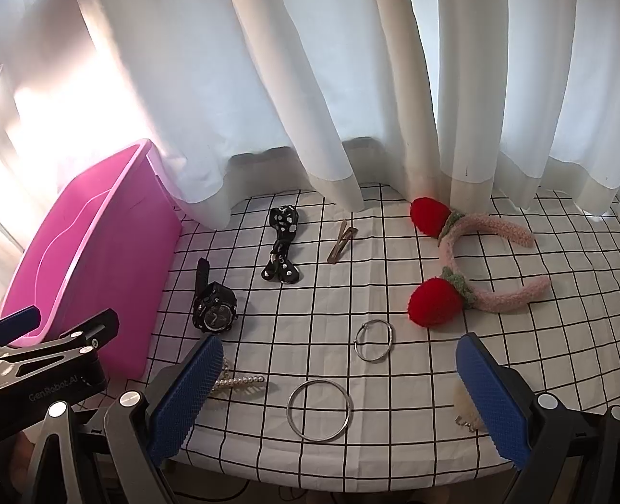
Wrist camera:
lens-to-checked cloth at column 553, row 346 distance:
25.6cm
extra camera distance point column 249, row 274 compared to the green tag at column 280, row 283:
No green tag in this image
